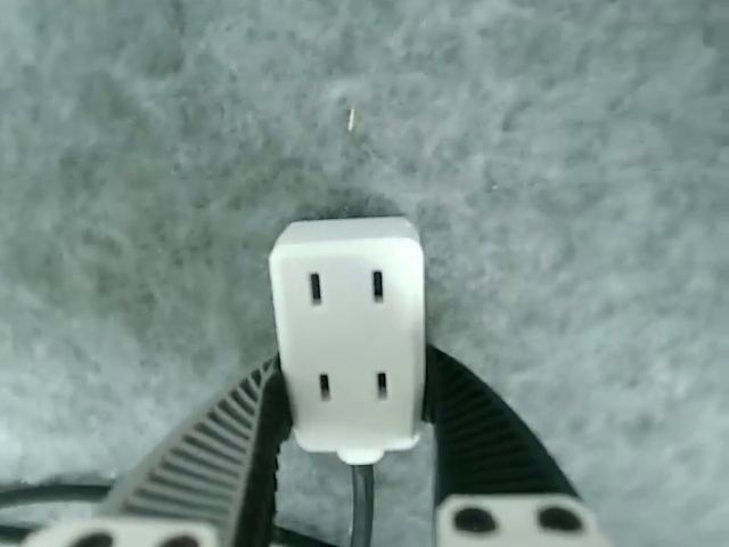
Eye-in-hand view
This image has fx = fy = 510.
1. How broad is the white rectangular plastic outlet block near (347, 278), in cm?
3 centimeters
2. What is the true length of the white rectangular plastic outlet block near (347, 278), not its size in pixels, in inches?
2 inches
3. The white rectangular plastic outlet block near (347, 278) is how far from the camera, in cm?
10 centimeters
